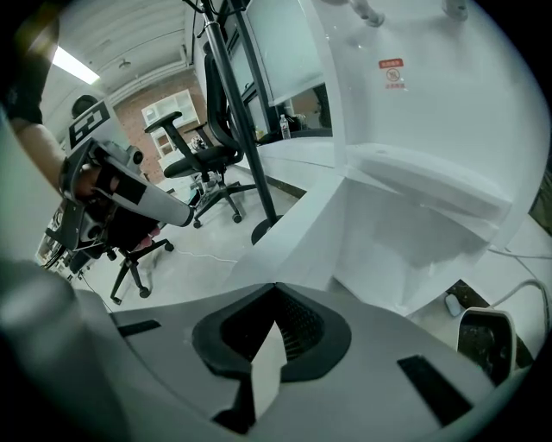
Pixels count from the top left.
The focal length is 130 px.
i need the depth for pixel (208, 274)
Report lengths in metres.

0.604 m

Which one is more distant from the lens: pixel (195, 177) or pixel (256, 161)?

pixel (195, 177)

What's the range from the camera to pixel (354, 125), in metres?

0.160 m

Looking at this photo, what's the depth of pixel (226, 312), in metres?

0.061 m

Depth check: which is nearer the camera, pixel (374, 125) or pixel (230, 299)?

pixel (230, 299)

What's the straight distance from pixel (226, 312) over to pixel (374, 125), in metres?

0.277 m

